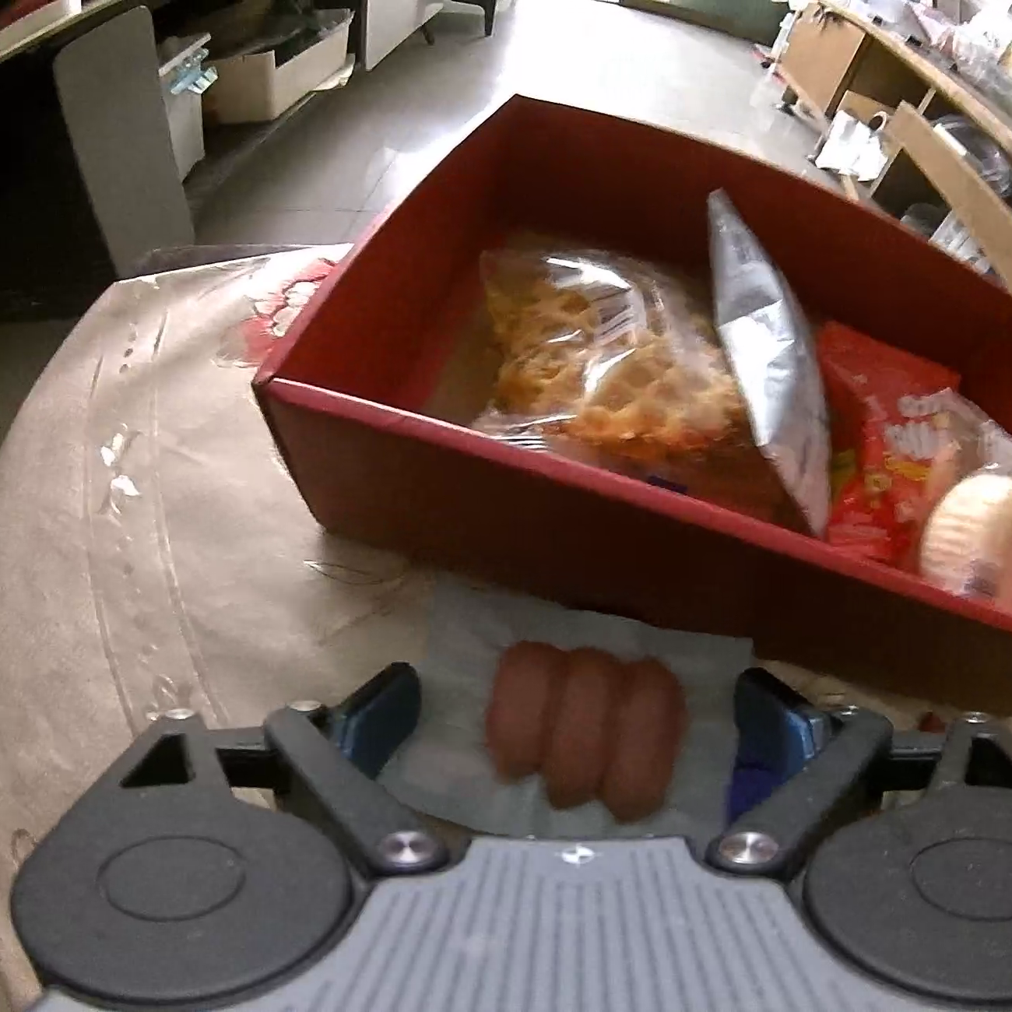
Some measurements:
1. What's the camera depth reading for the sausage packet?
A. 140 millimetres B. 218 millimetres
A.
2. narrower than 28 millimetres, the sausage packet?
A. Yes B. No
B.
3. From the camera, how far is the red box?
A. 125 millimetres B. 216 millimetres C. 646 millimetres D. 374 millimetres
A.
